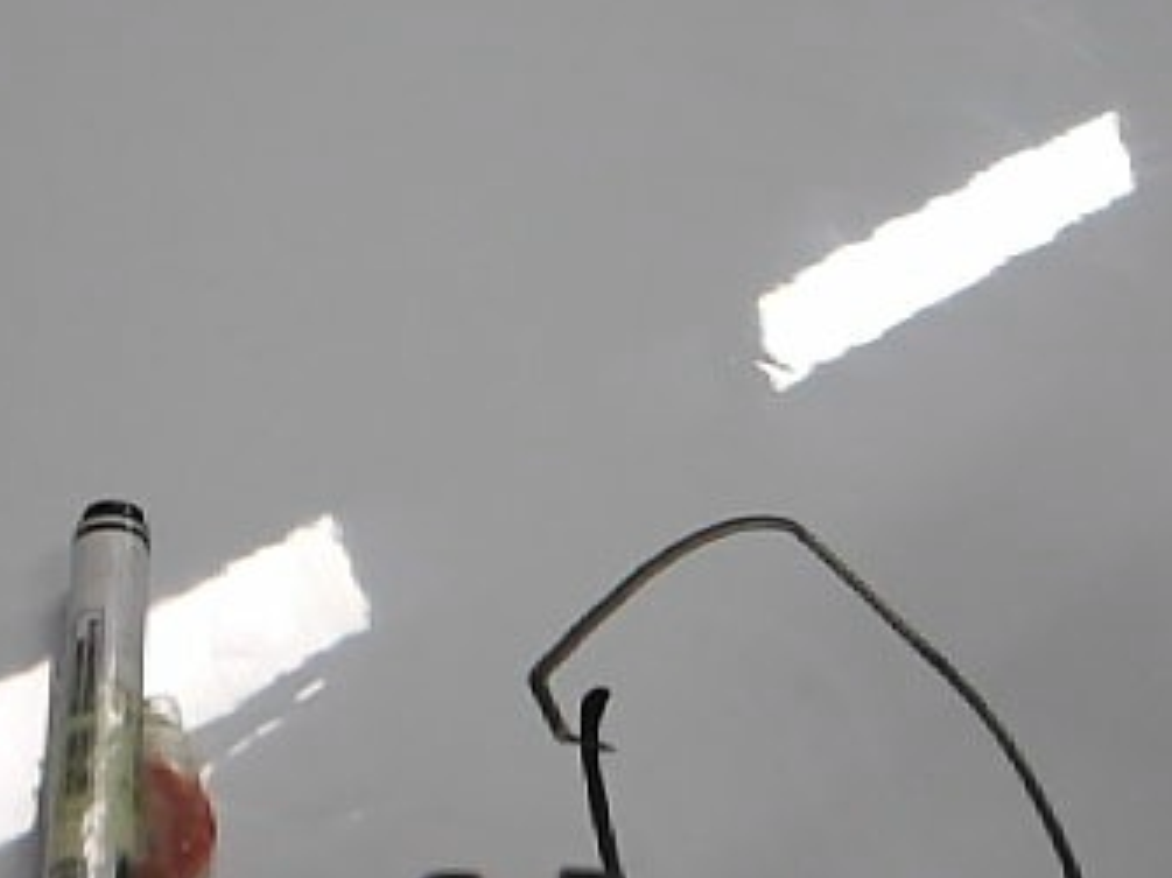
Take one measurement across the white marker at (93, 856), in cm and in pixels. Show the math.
True size ≈ 1.6 cm
Opposite edges: (44, 854), (135, 858)
Size in the image = √((135 - 44)² + (858 - 854)²) = 91 px
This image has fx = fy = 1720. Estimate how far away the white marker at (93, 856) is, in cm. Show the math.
Distance = focal length · true size / size in the image = 1720 · 1.6 / 91 = 30.2 cm
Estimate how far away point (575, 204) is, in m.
0.480
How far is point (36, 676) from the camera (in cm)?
34.4
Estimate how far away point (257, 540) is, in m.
0.380
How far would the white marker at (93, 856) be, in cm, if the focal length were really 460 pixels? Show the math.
Distance = focal length · true size / size in the image = 460 · 1.6 / 91 = 8.1 cm
